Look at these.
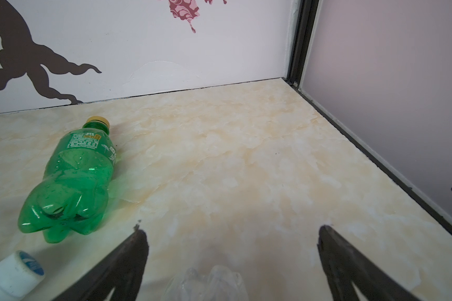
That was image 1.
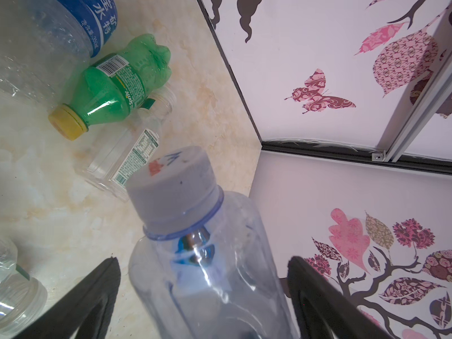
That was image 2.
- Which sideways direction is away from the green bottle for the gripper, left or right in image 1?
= right
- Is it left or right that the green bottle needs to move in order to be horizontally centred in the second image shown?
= right
